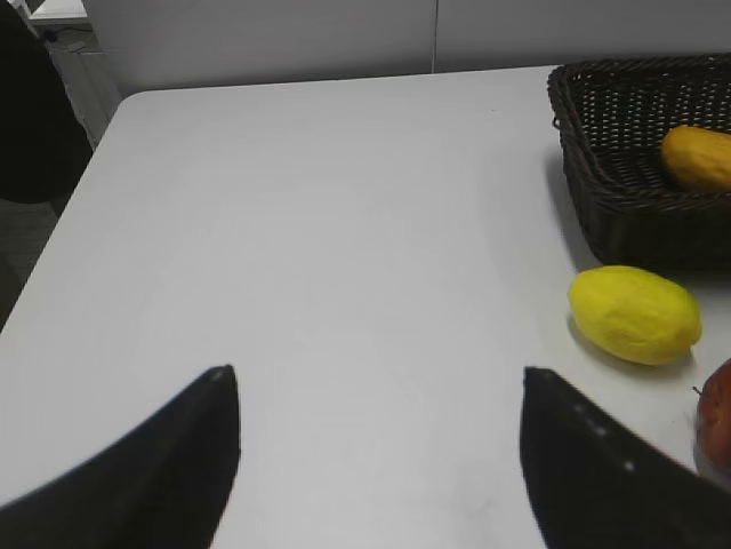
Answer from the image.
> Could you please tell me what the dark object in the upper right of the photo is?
It is a dark woven basket.
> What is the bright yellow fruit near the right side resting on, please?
On a white tabletop.
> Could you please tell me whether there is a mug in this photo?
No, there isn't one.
> distance from camera to the point seen at (634, 315)?
~372 mm.
> I'm trying to figure out how much farther back pixel (79, 212) is than pixel (676, 327). Any idea?
~225 mm.
